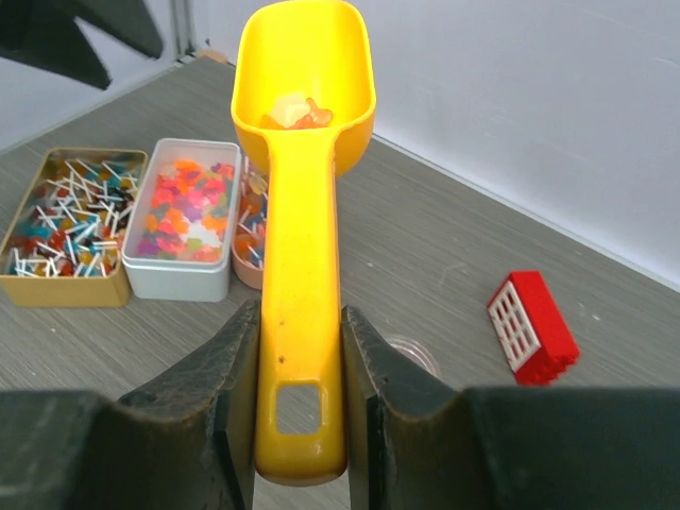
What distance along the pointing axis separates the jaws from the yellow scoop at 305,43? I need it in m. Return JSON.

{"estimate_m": 0.148}

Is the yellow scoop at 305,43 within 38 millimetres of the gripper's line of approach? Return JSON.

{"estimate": true}

